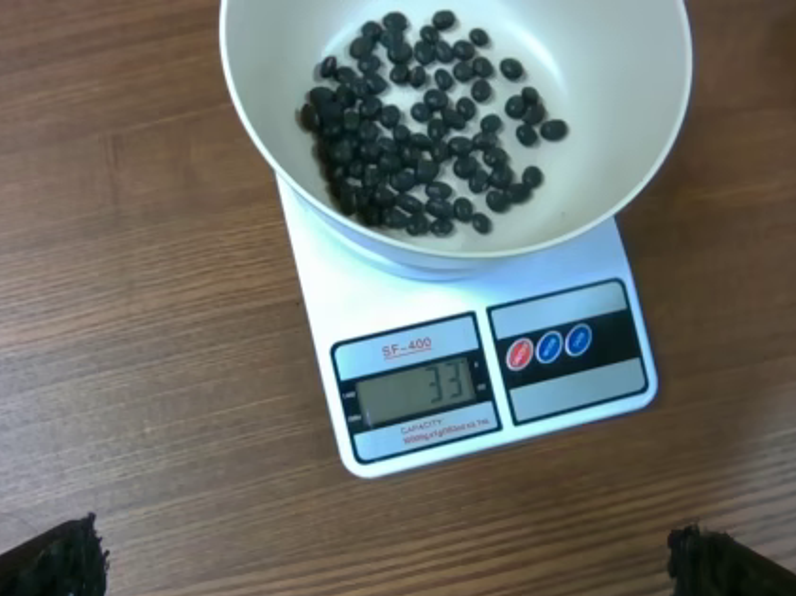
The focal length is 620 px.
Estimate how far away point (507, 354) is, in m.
0.28
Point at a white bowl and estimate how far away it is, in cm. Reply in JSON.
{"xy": [600, 50], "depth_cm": 25.9}
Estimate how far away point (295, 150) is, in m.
0.25
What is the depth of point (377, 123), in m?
0.27
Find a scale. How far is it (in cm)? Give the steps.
Location: (473, 362)
Edges: (313, 333), (626, 261)
Size in the image = √((626 - 313)² + (333 - 261)²) = 321 px
Real size ≈ 15.0 cm
Distance = focal length · real size / size in the image = 620 · 15.0 / 321 = 29.0 cm
